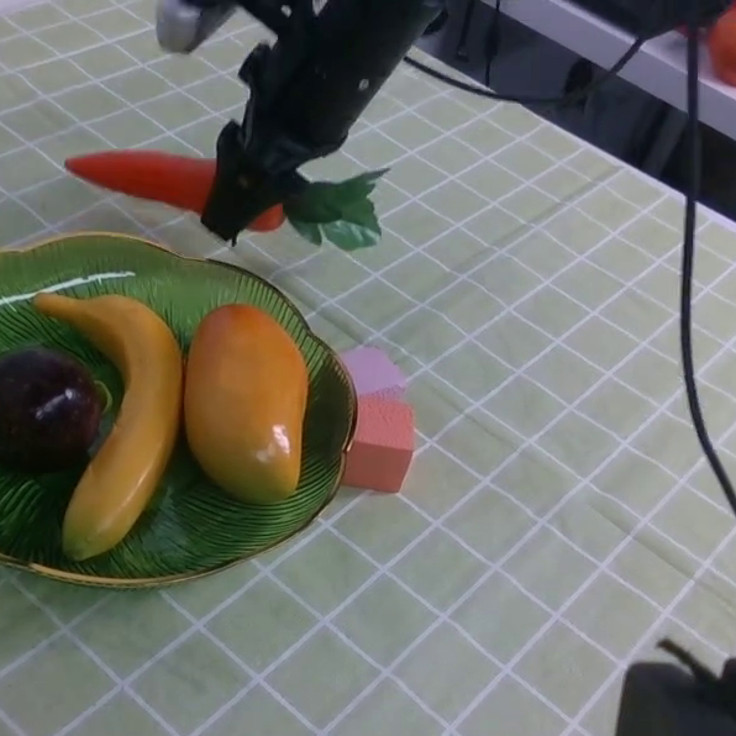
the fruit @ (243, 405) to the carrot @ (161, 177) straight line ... 7.9 inches.
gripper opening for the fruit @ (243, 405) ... 2.3 inches.
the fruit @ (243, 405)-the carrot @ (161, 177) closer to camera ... The fruit.
